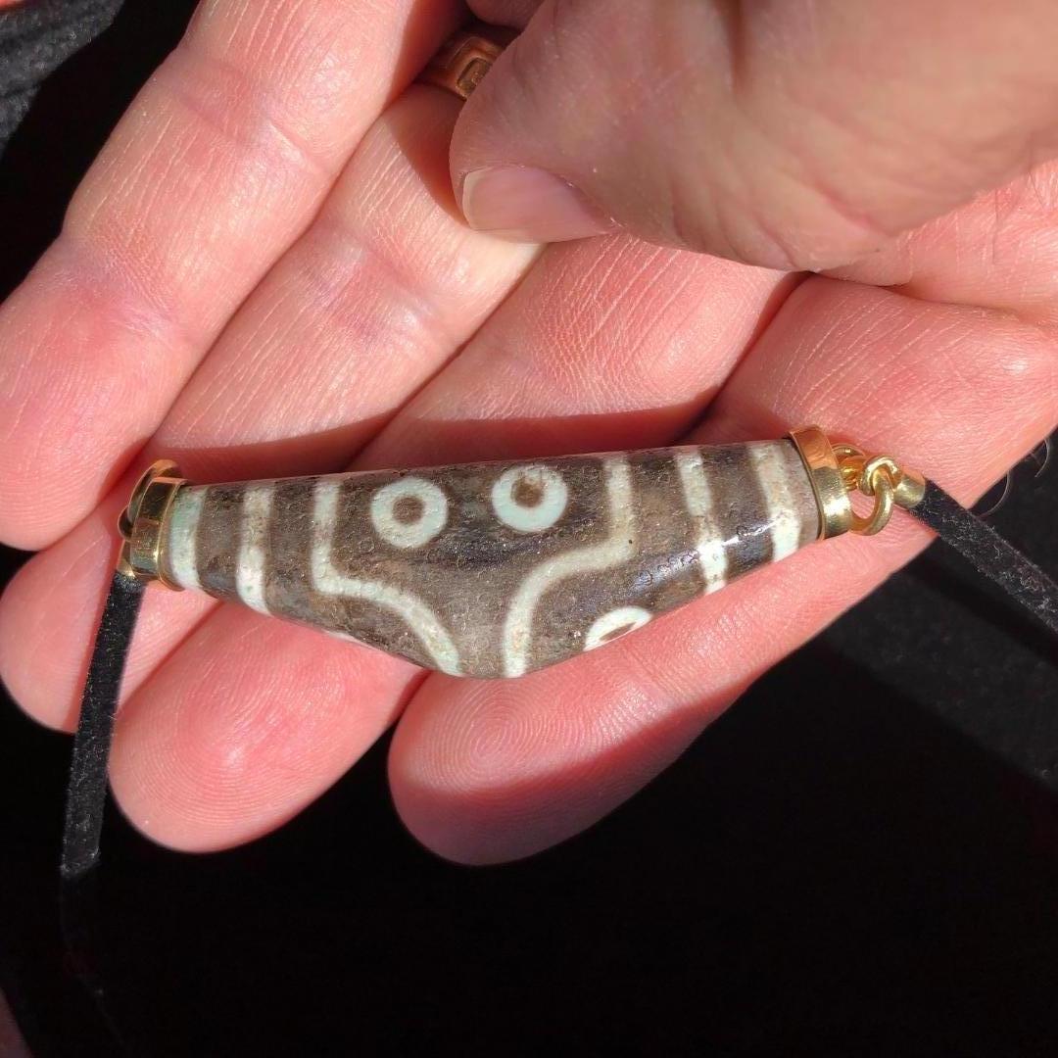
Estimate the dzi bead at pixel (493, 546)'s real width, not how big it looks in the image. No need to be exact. Probably around 0.02 metres.
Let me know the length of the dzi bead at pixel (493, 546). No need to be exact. Approximately 0.06 metres.
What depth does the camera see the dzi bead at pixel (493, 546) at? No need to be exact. 0.13 metres.
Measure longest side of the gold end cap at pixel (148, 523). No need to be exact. It measures roughly 0.01 metres.
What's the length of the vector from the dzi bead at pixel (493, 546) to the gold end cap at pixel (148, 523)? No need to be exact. approx 0.03 metres
